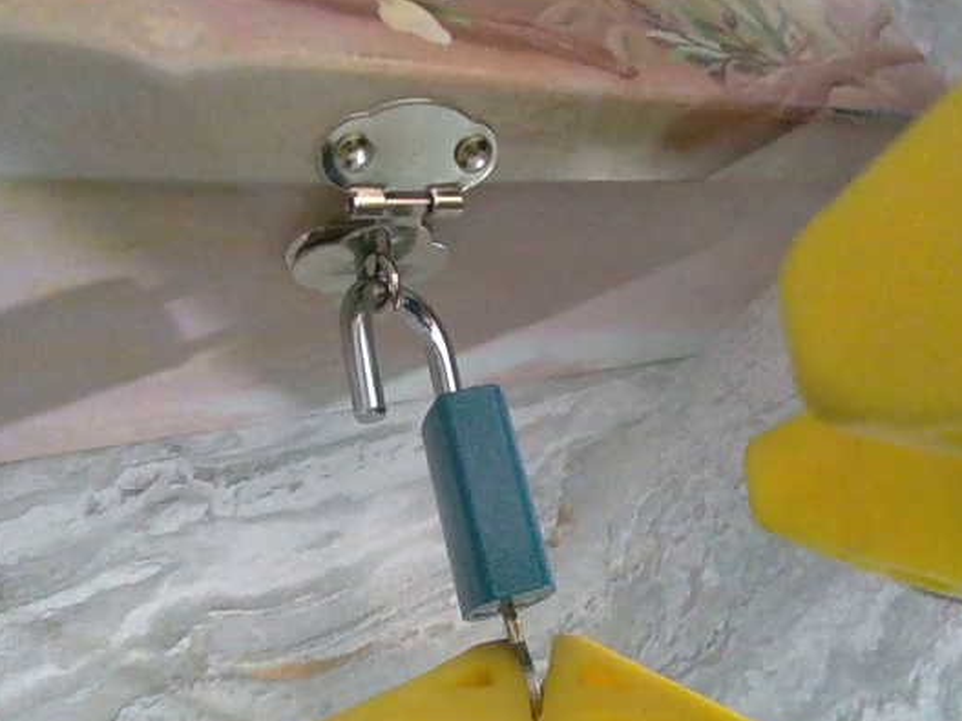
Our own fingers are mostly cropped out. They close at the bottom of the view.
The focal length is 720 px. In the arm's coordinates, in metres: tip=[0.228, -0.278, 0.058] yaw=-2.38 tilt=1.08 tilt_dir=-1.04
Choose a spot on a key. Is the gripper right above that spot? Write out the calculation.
Key: pixel (519, 639)
Spot straight below the gripper: (533, 686)
Error right in the picture: about -0.005 m
Error up in the picture: about 0.003 m
Picture right, in the arm's axes = (cos(yaw), sin(yaw)) = (cos(-2.38), sin(-2.38)) = (-0.724, -0.690)
Picture up, in the arm's axes = (-sin(yaw), cos(yaw)) = (0.690, -0.724)
Move = error right * picture right + error up * picture up = -0.005 * (-0.724, -0.690) + 0.003 * (0.690, -0.724) = (0.006, 0.001) m
Goal = tip + move = (0.228, -0.278) + (0.006, 0.001) = (0.234, -0.277) m
Length of the move = sqrt(0.006^2 + 0.001^2) = 0.006 m
Lined up (within 0.02 m)? 0.006 < 0.02, so yes
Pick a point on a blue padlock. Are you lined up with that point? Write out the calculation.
Blue padlock: pixel (488, 499)
Spot straight below the gripper: (533, 686)
Error right in the picture: about -0.014 m
Error up in the picture: about 0.014 m
Picture right, in the arm's axes = (cos(yaw), sin(yaw)) = (cos(-2.38), sin(-2.38)) = (-0.724, -0.690)
Picture up, in the arm's axes = (-sin(yaw), cos(yaw)) = (0.690, -0.724)
Move = error right * picture right + error up * picture up = -0.014 * (-0.724, -0.690) + 0.014 * (0.690, -0.724) = (0.020, 0.000) m
Goal = tip + move = (0.228, -0.278) + (0.020, 0.000) = (0.248, -0.278) m
Length of the move = sqrt(0.020^2 + 0.000^2) = 0.02000 m
Lined up (within 0.02 m)? 0.02000 >= 0.02, so no
